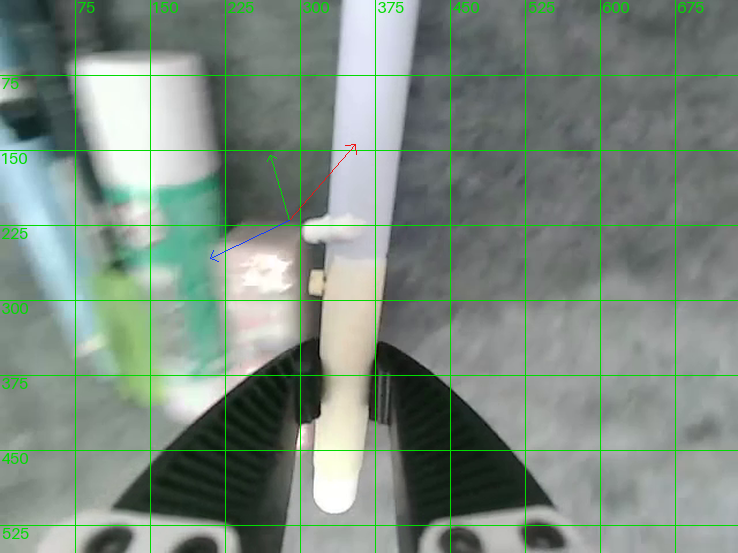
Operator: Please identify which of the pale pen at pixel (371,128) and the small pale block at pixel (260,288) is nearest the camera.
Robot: the pale pen
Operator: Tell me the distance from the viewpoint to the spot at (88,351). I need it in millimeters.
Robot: 134 millimeters
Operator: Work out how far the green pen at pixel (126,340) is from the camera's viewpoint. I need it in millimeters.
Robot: 130 millimeters
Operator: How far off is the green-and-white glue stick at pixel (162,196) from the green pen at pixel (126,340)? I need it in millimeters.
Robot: 49 millimeters
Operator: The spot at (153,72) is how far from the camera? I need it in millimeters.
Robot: 89 millimeters
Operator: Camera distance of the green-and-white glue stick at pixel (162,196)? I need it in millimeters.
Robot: 100 millimeters
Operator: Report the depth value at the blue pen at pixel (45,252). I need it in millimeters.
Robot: 119 millimeters
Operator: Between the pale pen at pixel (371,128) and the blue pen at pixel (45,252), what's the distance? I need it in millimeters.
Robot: 82 millimeters
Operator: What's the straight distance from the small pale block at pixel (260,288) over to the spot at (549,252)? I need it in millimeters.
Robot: 65 millimeters
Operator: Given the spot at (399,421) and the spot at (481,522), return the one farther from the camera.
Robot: the spot at (399,421)
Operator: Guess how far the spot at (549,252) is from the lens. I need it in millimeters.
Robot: 118 millimeters
